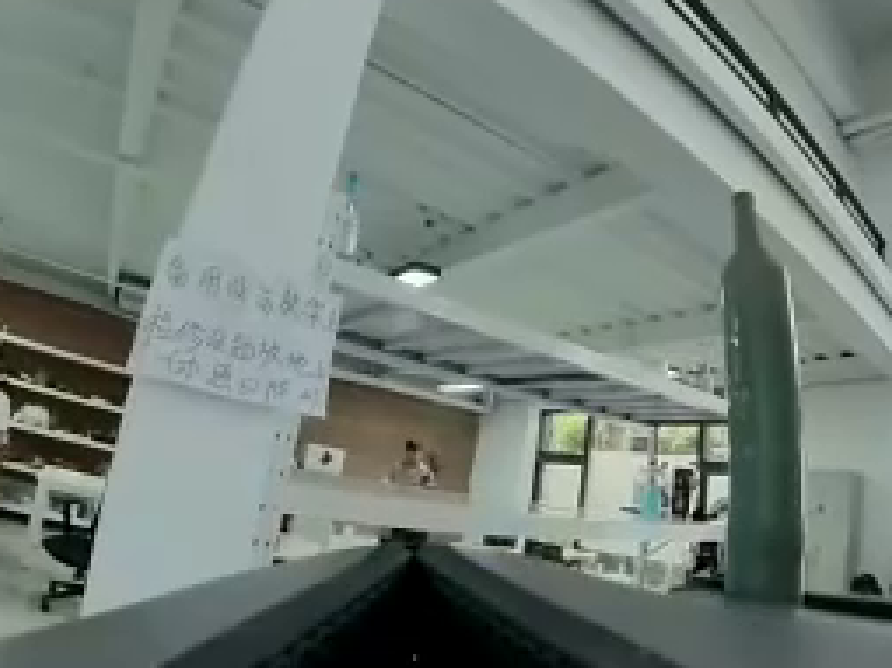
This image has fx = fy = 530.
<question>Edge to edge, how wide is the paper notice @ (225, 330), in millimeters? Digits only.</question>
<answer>187</answer>
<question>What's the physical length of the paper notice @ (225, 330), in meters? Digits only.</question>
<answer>0.274</answer>
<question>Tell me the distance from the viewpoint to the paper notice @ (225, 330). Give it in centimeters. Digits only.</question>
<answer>73.4</answer>
